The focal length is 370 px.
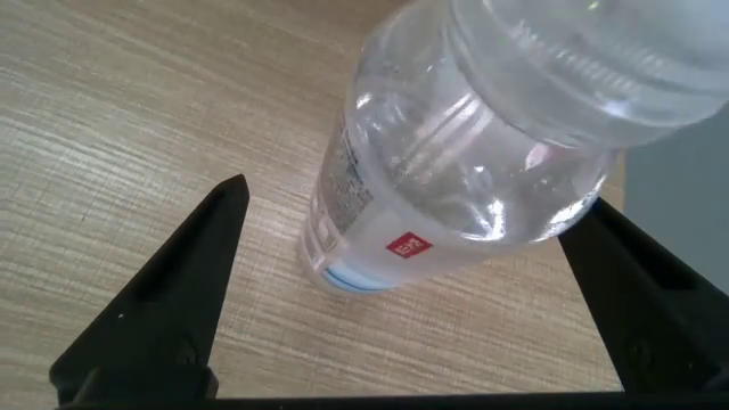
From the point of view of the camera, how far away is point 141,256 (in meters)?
0.211

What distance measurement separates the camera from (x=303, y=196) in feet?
0.793

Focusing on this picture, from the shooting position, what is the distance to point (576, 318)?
0.832ft

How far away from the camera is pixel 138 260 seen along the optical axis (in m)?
0.211

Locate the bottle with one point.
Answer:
[457,171]

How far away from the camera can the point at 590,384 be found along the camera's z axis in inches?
9.94
